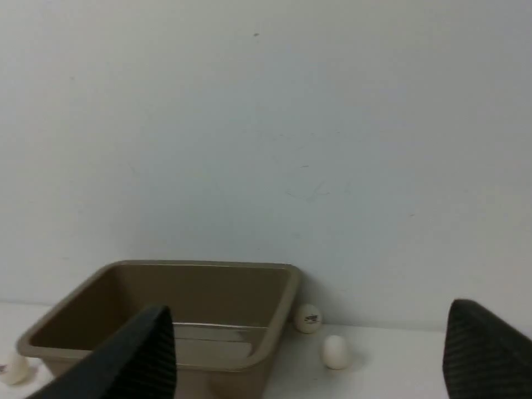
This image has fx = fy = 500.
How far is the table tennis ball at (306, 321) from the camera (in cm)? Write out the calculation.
Actual size ≈ 3.9 cm
Edge pixels: (303, 332), (312, 305)
Size in pixels = √((312 - 303)² + (332 - 305)²) = 28 px
Distance = focal length · actual size / size in pixels = 500 · 3.9 / 28 = 69.6 cm
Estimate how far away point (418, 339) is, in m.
0.68
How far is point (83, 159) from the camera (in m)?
0.73
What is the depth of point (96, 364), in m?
0.09
